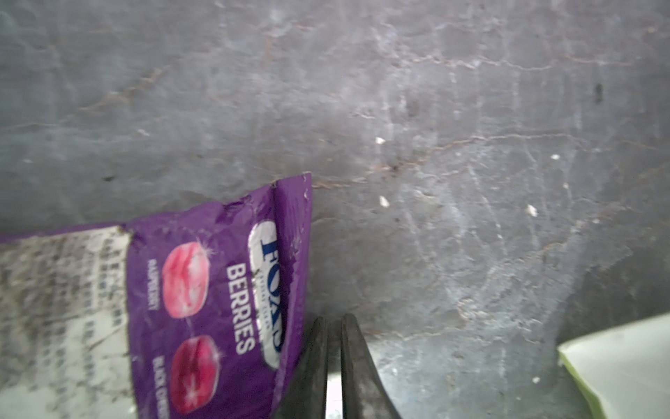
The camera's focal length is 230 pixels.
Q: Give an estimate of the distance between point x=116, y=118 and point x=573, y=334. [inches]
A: Around 8.5 inches
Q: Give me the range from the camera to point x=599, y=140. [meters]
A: Around 0.115 meters
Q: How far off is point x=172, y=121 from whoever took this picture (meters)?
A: Around 0.089 meters
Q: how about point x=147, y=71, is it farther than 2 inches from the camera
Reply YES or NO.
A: YES
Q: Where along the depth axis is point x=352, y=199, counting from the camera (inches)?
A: Around 3.9 inches
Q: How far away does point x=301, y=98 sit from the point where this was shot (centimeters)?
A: Around 9.5 centimeters
